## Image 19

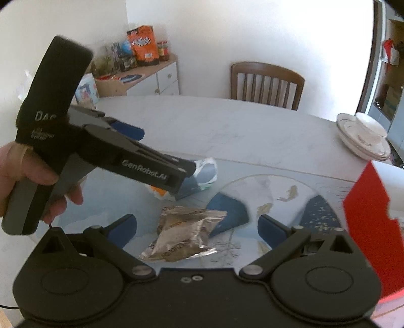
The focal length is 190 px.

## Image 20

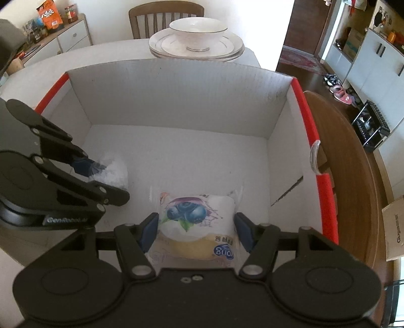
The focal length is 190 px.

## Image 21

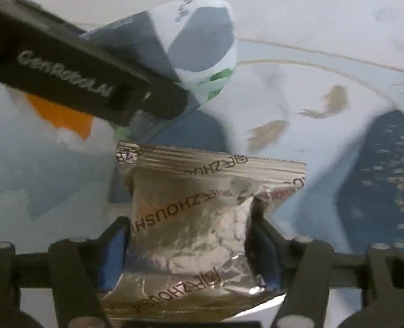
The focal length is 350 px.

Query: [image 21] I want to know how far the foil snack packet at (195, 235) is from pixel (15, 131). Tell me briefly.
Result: Best guess: 19.3 cm.
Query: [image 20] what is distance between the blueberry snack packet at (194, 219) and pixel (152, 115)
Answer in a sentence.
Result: It's about 16.8 cm.
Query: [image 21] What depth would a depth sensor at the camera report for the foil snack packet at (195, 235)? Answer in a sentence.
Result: The depth is 12.4 cm.
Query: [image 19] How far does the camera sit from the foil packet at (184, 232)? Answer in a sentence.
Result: It's about 22.3 cm away.
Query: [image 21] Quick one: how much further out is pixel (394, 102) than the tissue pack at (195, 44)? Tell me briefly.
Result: 12.3 cm farther.
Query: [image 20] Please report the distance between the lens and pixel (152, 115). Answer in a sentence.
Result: It's about 24.1 cm away.
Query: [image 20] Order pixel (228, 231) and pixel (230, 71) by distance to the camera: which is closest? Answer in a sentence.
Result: It's pixel (228, 231).
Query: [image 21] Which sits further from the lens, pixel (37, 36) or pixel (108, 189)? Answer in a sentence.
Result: It would be pixel (108, 189).
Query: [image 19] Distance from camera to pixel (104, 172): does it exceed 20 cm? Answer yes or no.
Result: Yes.
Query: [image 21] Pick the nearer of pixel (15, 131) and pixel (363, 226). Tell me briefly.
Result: Should be pixel (363, 226).
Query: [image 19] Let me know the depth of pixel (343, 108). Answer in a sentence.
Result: I'd estimate 96.5 cm.
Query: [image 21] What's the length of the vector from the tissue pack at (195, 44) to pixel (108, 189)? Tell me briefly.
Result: Somewhere around 11.7 cm.
